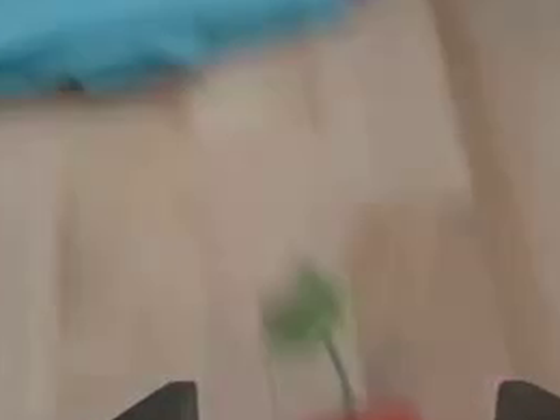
From where this photo was taken, how far away is the point at (104, 406)? Reply in plain English.
About 20.4 cm.

Could you estimate how far the point at (328, 313) is from the camera? Reply in plain English.
I'd say 21.8 cm.

Depth of the point at (548, 259) from the viewer? Reply in plain English.
22.7 cm from the camera.

Report the depth value at the point at (535, 238). Reply in plain English.
Roughly 23.0 cm from the viewpoint.

Given the point at (304, 5) and the point at (457, 261), return the one farther from the camera. Reply in plain English.
I think the point at (304, 5).

Checking: how far is the point at (332, 330) from my camera right now? Reply in plain English.
Maybe 21.5 cm.

The point at (304, 5) is how far from the point at (457, 261)? Reply in plain English.
Straight line: 11.1 cm.

I'd like to know the distance between the point at (332, 330) and the point at (104, 406). Reply in plain English.
Estimated: 7.2 cm.

